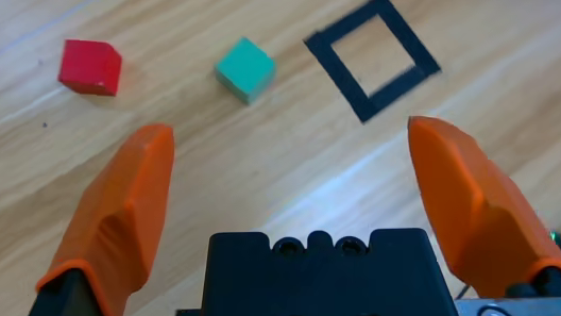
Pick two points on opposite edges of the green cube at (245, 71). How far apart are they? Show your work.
Physical span ≈ 4.6 cm
Endpoints: (229, 89), (263, 51)
Span in the image = √((263 − 229)² + (89 − 51)²) = 51 px
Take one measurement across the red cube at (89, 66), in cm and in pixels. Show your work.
Physical span ≈ 5.2 cm
Endpoints: (61, 62), (120, 72)
Span in the image = √((120 − 61)² + (72 − 62)²) = 60 px
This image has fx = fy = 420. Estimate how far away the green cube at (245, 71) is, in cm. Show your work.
Depth = focal length × physical span ÷ span in the image = 420 × 4.6 ÷ 51 = 37.9 cm
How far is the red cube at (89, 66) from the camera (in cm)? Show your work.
Depth = focal length × physical span ÷ span in the image = 420 × 5.2 ÷ 60 = 36.4 cm
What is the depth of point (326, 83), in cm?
41.4
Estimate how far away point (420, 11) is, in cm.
43.6
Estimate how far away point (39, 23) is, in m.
0.420
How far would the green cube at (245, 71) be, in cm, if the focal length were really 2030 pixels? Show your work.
Depth = focal length × physical span ÷ span in the image = 2030 × 4.6 ÷ 51 = 183.1 cm
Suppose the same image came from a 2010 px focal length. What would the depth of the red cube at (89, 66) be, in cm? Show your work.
Depth = focal length × physical span ÷ span in the image = 2010 × 5.2 ÷ 60 = 174.2 cm
